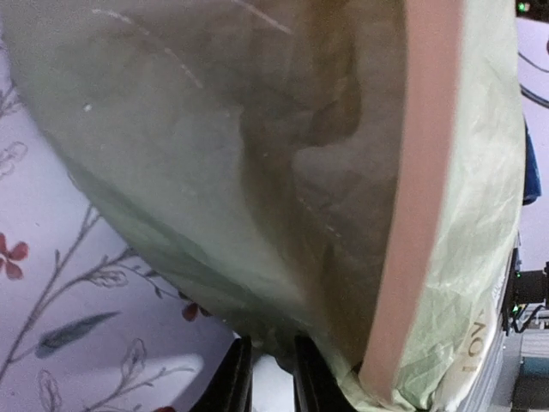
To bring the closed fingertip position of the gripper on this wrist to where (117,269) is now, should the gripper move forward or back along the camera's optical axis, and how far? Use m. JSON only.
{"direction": "back", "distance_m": 0.017}

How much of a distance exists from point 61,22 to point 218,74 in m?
0.061

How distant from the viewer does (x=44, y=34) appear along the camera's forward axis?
6.5cm

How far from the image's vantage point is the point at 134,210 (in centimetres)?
8.1

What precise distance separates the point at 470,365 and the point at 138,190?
157 mm

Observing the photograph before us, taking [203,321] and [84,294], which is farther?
[203,321]

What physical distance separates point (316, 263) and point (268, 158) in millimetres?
40

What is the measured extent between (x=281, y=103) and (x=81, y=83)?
6.8 cm

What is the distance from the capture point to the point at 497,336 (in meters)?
0.324

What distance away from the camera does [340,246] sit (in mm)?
98

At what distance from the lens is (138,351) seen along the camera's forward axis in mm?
75

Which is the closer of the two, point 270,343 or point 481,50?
point 481,50

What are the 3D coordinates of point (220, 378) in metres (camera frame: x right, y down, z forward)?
(-0.014, 0.046, 0.067)

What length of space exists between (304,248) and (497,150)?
2.99 inches

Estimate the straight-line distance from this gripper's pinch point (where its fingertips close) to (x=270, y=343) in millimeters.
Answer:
4

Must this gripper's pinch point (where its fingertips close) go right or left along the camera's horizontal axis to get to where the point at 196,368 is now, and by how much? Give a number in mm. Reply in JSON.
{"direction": "left", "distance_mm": 26}

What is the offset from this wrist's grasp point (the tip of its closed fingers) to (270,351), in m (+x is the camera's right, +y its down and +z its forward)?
(-0.001, 0.003, 0.005)

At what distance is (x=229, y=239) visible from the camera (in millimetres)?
90

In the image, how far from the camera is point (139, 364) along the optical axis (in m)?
0.074

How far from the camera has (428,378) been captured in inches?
3.88

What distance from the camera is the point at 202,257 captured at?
0.088 meters

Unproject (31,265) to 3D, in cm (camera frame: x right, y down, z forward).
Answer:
(-6.7, 1.8, 6.1)

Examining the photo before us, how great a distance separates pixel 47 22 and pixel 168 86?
5.2 cm

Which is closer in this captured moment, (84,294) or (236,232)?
(84,294)

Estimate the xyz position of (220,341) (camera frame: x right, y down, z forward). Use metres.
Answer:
(-0.018, 0.048, 0.091)
